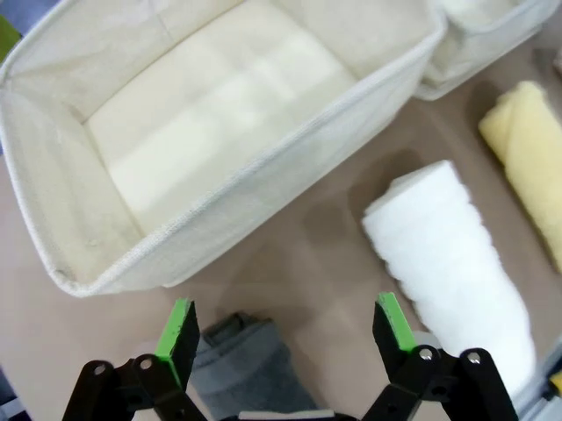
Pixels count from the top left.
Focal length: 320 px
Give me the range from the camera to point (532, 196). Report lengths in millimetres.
~235 mm
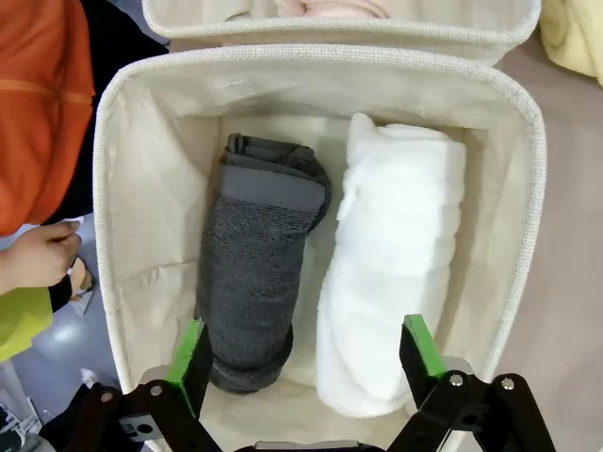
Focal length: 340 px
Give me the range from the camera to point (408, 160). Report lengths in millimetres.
~190 mm
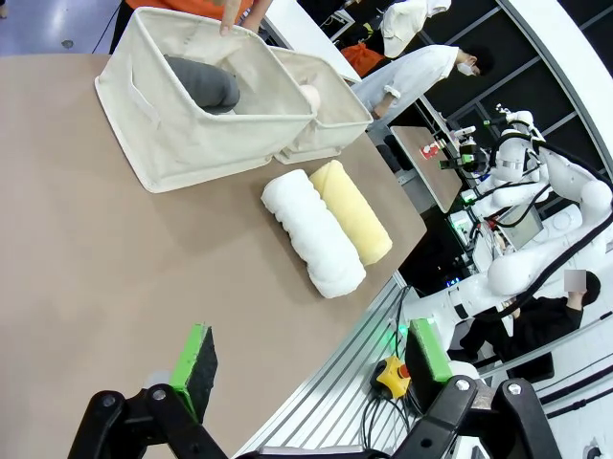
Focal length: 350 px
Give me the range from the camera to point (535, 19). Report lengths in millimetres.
~2540 mm
